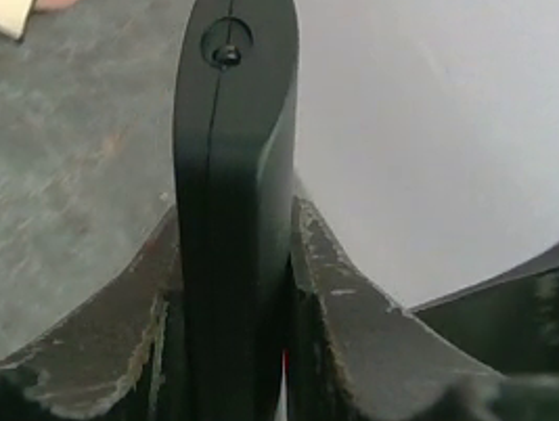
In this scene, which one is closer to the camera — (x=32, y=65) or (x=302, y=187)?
(x=32, y=65)

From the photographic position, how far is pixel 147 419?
0.068m

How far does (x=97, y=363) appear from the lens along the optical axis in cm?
8.3

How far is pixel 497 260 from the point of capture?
0.768 m

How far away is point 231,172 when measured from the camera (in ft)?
0.280

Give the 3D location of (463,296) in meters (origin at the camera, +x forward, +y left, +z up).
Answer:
(0.273, -0.060, -0.027)

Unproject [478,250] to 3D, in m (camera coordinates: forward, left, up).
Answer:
(0.773, -0.183, -0.035)

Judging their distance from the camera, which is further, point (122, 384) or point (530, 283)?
point (530, 283)

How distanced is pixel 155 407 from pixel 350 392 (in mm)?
18

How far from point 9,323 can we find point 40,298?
3.0cm

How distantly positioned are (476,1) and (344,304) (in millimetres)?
708

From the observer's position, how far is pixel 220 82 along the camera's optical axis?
3.50 inches

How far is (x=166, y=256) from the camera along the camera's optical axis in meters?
0.121

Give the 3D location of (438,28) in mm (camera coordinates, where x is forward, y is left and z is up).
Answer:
(772, -151, 174)

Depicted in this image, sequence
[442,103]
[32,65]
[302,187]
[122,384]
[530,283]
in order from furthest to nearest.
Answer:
1. [302,187]
2. [442,103]
3. [32,65]
4. [530,283]
5. [122,384]

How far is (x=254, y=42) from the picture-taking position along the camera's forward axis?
0.092 m

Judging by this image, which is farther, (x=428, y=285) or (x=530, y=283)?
(x=428, y=285)

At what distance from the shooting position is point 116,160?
1.879ft

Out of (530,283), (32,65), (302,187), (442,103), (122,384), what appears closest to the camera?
(122,384)

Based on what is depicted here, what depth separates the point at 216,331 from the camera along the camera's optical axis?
10.4 centimetres

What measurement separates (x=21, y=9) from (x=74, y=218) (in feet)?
0.430

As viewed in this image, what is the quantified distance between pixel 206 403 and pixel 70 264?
1.249 feet

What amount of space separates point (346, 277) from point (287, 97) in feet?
0.114
